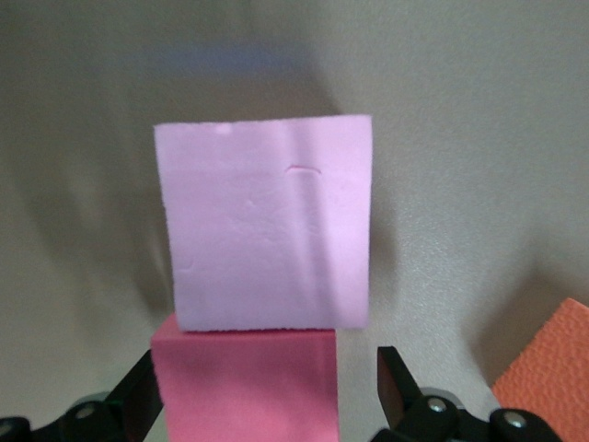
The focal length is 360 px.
Of the left or right border of the picture, which does the orange block seen at x=545, y=382 sit nearer to? Right
Looking from the camera, where would a wedge on the pink block seen at x=267, y=198 stop it from drifting sideways into the orange block seen at x=545, y=382, right or left? Right
Would the orange block seen at x=545, y=382 lead if the orange block seen at x=545, y=382 and the pink block seen at x=267, y=198 got reeled in toward the camera together? No
Is `depth(the pink block seen at x=267, y=198) - depth(the orange block seen at x=545, y=382)` positive or negative? Negative
